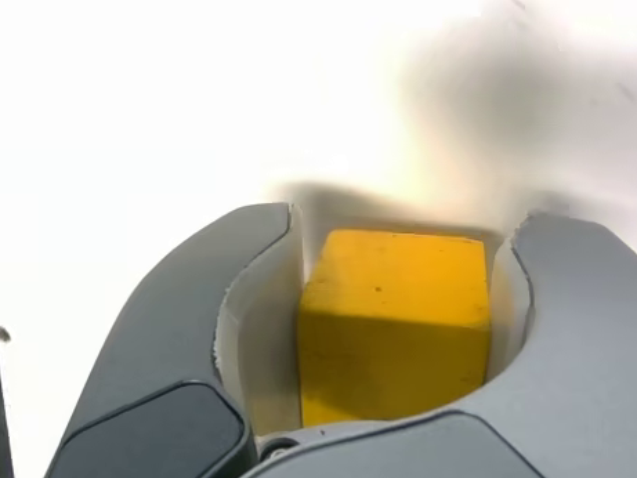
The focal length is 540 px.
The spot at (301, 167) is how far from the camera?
164 mm
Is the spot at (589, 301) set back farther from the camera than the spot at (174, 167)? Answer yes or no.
No
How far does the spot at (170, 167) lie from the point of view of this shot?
175 mm
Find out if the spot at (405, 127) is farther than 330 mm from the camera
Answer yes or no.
No
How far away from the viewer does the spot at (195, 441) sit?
65 mm
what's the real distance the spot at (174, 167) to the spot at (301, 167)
43 mm
